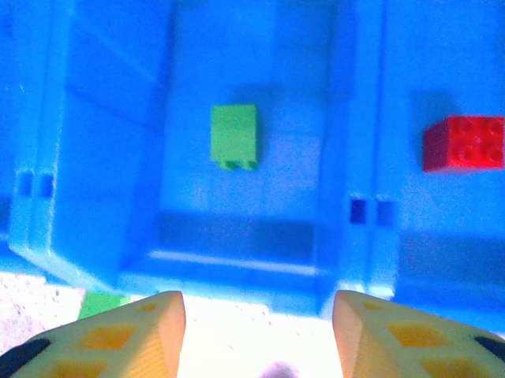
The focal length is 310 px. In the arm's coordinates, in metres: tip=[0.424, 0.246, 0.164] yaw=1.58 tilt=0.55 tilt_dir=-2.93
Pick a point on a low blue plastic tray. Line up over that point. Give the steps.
Low blue plastic tray: pixel (125, 208)
Where the gripper would land: (281, 251)
Gap right in the picture ≈ -0.098 m
Gap up in the picture ≈ 0.034 m
Picture right, in the arm's axes = (cos(yaw), sin(yaw)) = (cos(1.58), sin(1.58)) = (-0.009, 1.000)
Picture up, in the arm's axes = (-sin(yaw), cos(yaw)) = (-1.000, -0.009)
Move = gap right · picture right + gap up · picture up = -0.098 · (-0.009, 1.000) + 0.034 · (-1.000, -0.009) = (-0.033, -0.098) m
Target = tip + move = (0.424, 0.246) + (-0.033, -0.098) = (0.391, 0.148) m
Length of the move = √((-0.033)² + (-0.098)²) = 0.103 m
Lined up already (within 0.02 m)? 0.103 ≥ 0.02, so no
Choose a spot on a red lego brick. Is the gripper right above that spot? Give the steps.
Red lego brick: pixel (460, 143)
Where the gripper would land: (281, 251)
Gap right in the picture ≈ 0.113 m
Gap up in the picture ≈ 0.069 m
Picture right, in the arm's axes = (cos(yaw), sin(yaw)) = (cos(1.58), sin(1.58)) = (-0.009, 1.000)
Picture up, in the arm's axes = (-sin(yaw), cos(yaw)) = (-1.000, -0.009)
Move = gap right · picture right + gap up · picture up = 0.113 · (-0.009, 1.000) + 0.069 · (-1.000, -0.009) = (-0.070, 0.112) m
Target = tip + move = (0.424, 0.246) + (-0.070, 0.112) = (0.354, 0.358) m
Length of the move = √((-0.070)² + 0.112²) = 0.132 m
Lined up (within 0.02 m)? 0.132 ≥ 0.02, so no
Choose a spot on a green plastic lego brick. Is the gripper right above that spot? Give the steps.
Green plastic lego brick: pixel (233, 129)
Where the gripper would land: (281, 251)
Gap right in the picture ≈ -0.028 m
Gap up in the picture ≈ 0.086 m
Picture right, in the arm's axes = (cos(yaw), sin(yaw)) = (cos(1.58), sin(1.58)) = (-0.009, 1.000)
Picture up, in the arm's axes = (-sin(yaw), cos(yaw)) = (-1.000, -0.009)
Move = gap right · picture right + gap up · picture up = -0.028 · (-0.009, 1.000) + 0.086 · (-1.000, -0.009) = (-0.086, -0.029) m
Target = tip + move = (0.424, 0.246) + (-0.086, -0.029) = (0.338, 0.217) m
Length of the move = √((-0.086)² + (-0.029)²) = 0.091 m
Lined up (within 0.02 m)? 0.091 ≥ 0.02, so no
